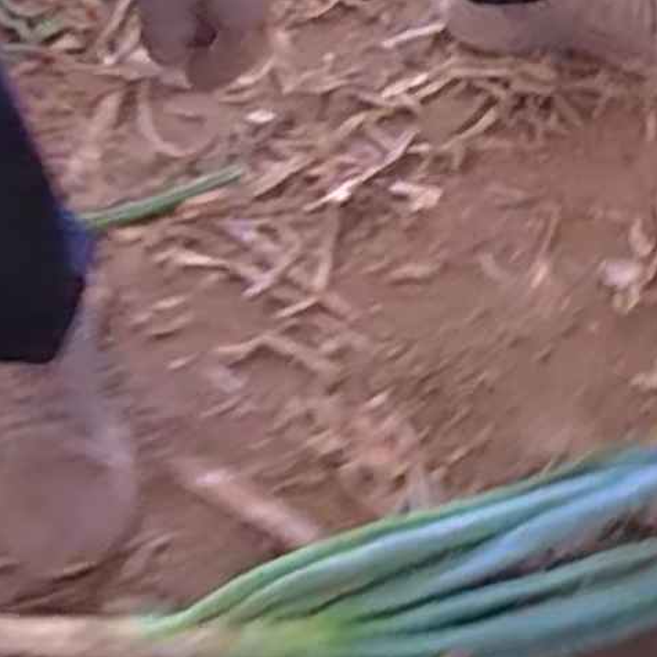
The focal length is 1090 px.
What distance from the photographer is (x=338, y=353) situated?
0.80 m

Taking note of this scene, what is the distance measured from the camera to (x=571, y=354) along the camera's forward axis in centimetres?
77.6

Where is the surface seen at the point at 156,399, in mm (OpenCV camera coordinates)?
(-121, 50, 805)

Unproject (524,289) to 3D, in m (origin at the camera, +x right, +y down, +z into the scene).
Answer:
(0.149, -0.029, 0.811)

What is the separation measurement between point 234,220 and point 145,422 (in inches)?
6.97

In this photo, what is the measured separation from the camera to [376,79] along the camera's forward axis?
3.060 ft

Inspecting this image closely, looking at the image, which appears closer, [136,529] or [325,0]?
[136,529]

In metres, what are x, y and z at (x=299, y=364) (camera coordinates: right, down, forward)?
(-0.020, 0.026, 0.804)

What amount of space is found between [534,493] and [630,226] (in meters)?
0.25

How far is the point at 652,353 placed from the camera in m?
0.76

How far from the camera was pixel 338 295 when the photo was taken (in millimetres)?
820

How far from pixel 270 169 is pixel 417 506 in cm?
31.6

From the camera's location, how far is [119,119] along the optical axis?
96.1 centimetres

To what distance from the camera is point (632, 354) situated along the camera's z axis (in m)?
0.77

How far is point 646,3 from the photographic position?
0.86 meters

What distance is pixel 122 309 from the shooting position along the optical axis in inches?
33.31

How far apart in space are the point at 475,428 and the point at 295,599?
170 millimetres

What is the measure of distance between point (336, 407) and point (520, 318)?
151 mm

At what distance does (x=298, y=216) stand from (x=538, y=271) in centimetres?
19.4
